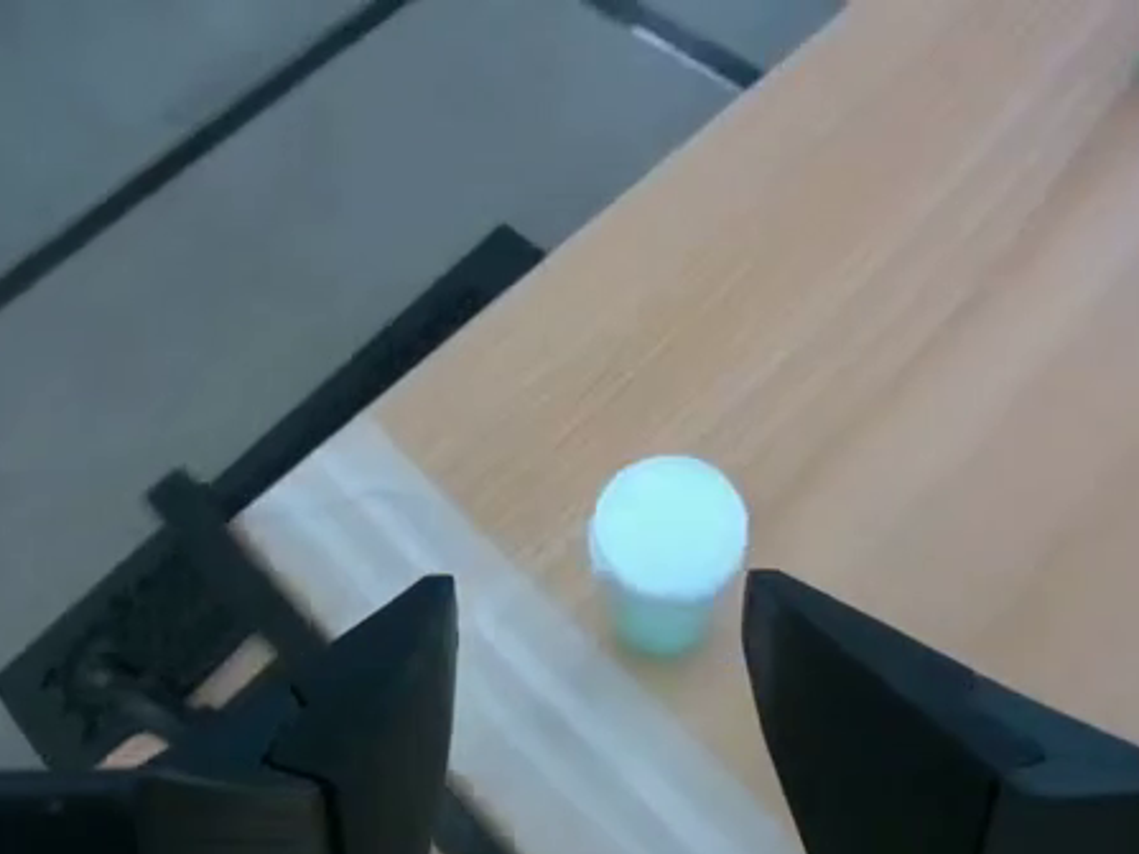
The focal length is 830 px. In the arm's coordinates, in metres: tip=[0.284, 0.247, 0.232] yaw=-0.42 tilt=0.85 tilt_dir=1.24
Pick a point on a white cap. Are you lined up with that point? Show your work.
White cap: pixel (671, 511)
Spot straight below the gripper: (611, 731)
Gap right in the picture ~ 0.013 m
Gap up in the picture ~ 0.024 m
Picture right, in the arm's axes = (cos(yaw), sin(yaw)) = (cos(-0.42), sin(-0.42)) = (0.913, -0.408)
Picture up, in the arm's axes = (-sin(yaw), cos(yaw)) = (0.408, 0.913)
Move = gap right * picture right + gap up * picture up = 0.013 * (0.913, -0.408) + 0.024 * (0.408, 0.913) = (0.022, 0.017) m
Target = tip + move = (0.284, 0.247) + (0.022, 0.017) = (0.306, 0.264) m
Length of the move = sqrt(0.022**2 + 0.017**2) = 0.028 m
Lined up (within 0.02 m)? 0.028 >= 0.02, so no
